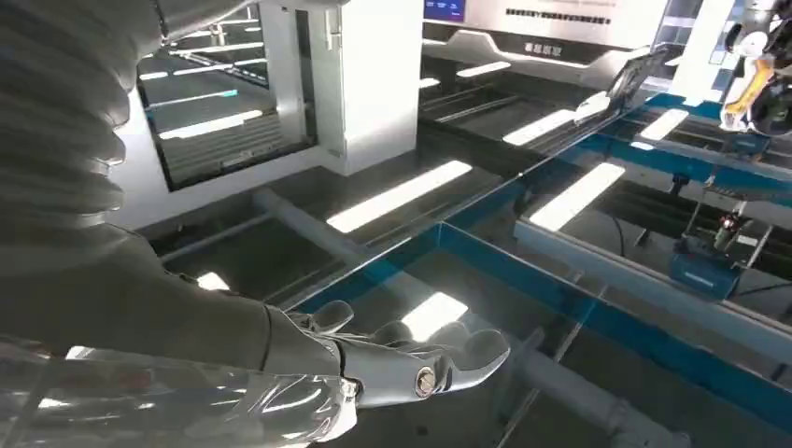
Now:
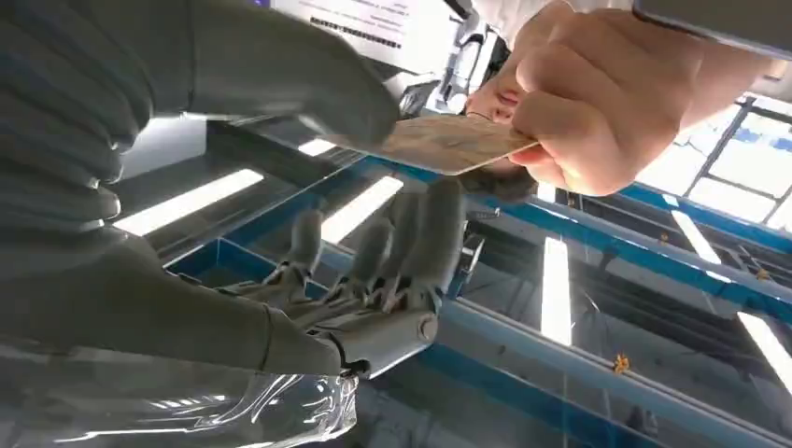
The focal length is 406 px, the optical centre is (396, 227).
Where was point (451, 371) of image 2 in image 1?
[718, 390]
